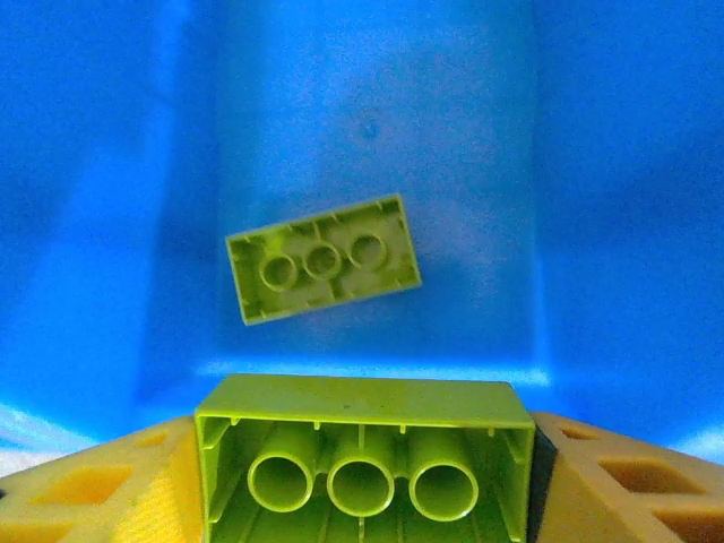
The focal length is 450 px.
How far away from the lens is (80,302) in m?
0.114

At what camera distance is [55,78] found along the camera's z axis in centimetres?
10.7

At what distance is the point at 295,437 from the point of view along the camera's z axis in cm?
8.6

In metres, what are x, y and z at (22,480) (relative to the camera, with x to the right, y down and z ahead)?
(-0.050, 0.031, 0.065)

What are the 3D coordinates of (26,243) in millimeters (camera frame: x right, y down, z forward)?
(-74, -7, 98)

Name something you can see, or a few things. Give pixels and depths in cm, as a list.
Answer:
- carried lime brick (362, 453): 8.2 cm
- matching lime brick (322, 258): 15.8 cm

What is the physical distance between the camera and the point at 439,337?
0.556 ft

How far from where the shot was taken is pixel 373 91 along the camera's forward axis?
178 millimetres

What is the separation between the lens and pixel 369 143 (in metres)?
0.177

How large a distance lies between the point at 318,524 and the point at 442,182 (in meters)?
0.127

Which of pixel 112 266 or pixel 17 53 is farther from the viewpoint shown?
pixel 112 266

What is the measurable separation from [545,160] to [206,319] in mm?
141

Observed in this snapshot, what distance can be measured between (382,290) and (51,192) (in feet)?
0.317

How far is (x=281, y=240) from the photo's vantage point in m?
0.161

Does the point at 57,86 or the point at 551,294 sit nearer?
the point at 57,86

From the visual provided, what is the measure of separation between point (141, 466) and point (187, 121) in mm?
134

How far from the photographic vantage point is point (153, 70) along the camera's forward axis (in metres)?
0.146

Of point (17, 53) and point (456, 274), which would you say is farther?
point (456, 274)
